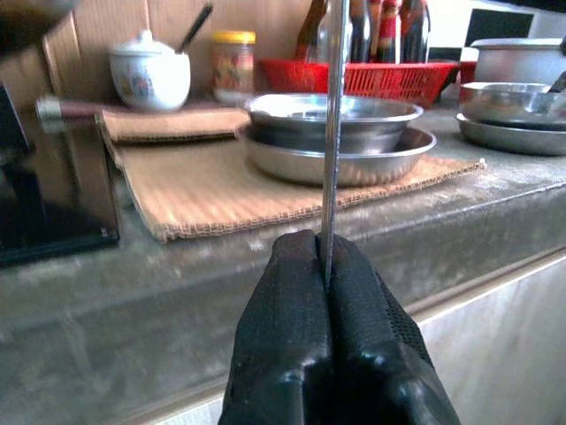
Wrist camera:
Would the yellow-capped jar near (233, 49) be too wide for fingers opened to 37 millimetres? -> yes
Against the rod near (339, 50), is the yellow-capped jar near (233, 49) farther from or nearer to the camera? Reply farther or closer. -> farther
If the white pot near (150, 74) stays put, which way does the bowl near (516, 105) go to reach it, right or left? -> left
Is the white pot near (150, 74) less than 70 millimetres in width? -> no
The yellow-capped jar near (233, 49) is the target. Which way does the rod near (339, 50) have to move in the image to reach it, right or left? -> left
